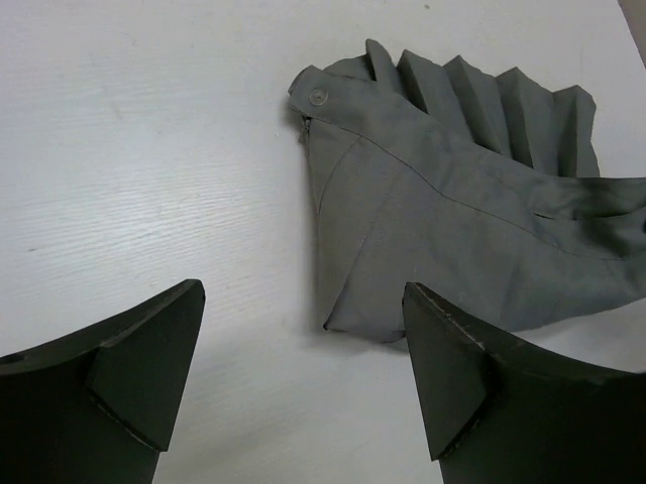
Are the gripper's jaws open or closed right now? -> Open
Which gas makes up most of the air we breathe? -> Nitrogen
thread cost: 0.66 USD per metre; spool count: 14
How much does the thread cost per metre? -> 0.66 USD
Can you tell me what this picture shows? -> A dark grey piece of fabric with a button and a pleated section lies on a pale surface, with two black gripper fingers in the foreground.
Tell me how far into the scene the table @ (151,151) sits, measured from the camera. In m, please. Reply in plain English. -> The table @ (151,151) sits 0.279 m from the camera.
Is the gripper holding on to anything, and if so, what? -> Nothing, it looks empty
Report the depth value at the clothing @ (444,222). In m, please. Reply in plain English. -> The clothing @ (444,222) sits 0.317 m from the camera.
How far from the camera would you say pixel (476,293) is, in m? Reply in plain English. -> From the lens, pixel (476,293) is about 0.312 m away.
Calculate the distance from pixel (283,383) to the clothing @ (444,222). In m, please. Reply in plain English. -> From pixel (283,383) to the clothing @ (444,222) it is 0.176 m.
